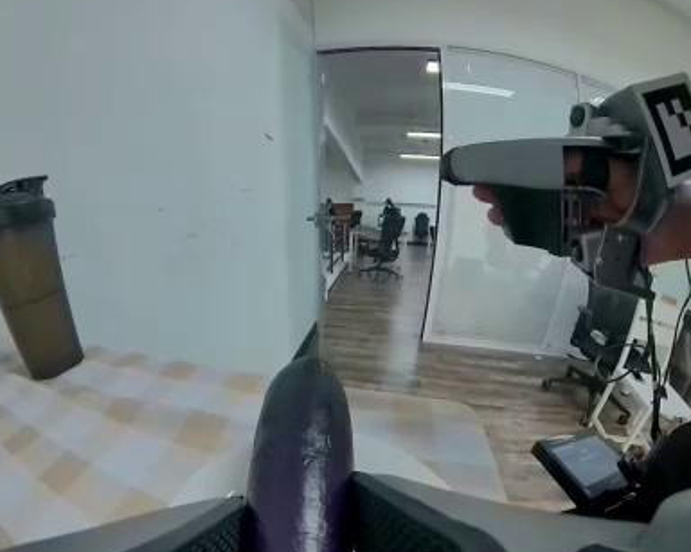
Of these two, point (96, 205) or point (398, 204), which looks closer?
point (96, 205)

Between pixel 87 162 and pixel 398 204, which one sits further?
pixel 398 204

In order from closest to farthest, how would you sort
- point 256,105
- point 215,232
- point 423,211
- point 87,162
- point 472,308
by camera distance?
point 87,162
point 215,232
point 256,105
point 472,308
point 423,211

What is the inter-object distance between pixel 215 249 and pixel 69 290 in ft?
1.720

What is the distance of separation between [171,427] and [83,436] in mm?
76

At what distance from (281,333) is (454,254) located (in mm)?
1479

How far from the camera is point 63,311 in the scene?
0.686 ft

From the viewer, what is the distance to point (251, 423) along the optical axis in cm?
16.8

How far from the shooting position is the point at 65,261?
34.9cm

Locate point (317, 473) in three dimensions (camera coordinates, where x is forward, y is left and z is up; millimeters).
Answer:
(84, 9, -74)

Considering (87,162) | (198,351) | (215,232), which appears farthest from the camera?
(215,232)

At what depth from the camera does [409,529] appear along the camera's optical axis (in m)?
0.059

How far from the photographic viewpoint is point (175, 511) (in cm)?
5.4

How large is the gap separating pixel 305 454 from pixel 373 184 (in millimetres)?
4222

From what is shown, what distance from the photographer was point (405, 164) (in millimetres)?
3964

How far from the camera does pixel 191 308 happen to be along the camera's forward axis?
2.410 ft

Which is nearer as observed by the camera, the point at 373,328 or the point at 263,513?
the point at 263,513

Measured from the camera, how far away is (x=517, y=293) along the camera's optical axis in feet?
6.995

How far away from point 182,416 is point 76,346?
0.201 metres

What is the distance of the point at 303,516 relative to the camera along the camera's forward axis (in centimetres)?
7.1

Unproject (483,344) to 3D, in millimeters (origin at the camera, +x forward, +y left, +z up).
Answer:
(2214, -1201, -539)

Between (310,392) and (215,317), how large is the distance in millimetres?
865

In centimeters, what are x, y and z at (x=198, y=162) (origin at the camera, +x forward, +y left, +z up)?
(75.9, 42.8, 36.7)
